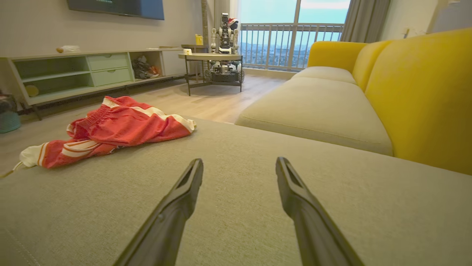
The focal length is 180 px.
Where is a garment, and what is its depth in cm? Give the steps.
Pixel: (118, 128)
Endpoints: (95, 109), (106, 154)
Apparent span = √((106 − 95)² + (154 − 109)²) = 46 px
Physical span ≈ 10.1 cm
Depth = focal length × physical span ÷ apparent span = 180 × 10.1 ÷ 46 = 39.5 cm
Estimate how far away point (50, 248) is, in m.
0.224
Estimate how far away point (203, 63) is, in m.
2.910
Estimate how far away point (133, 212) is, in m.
0.254
